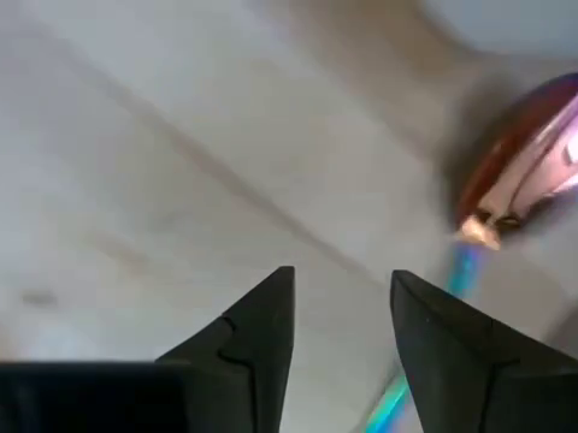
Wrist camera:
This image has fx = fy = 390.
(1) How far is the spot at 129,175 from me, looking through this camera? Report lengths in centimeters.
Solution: 13.1 centimeters.
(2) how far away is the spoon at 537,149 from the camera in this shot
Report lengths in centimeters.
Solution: 13.2 centimeters or so.
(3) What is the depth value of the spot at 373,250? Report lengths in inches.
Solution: Depth: 5.6 inches.
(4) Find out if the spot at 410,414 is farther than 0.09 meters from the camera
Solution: Yes.
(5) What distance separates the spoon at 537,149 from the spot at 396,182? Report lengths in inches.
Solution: Just about 2.0 inches.
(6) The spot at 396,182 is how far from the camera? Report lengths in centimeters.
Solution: Looks like 13.6 centimeters.
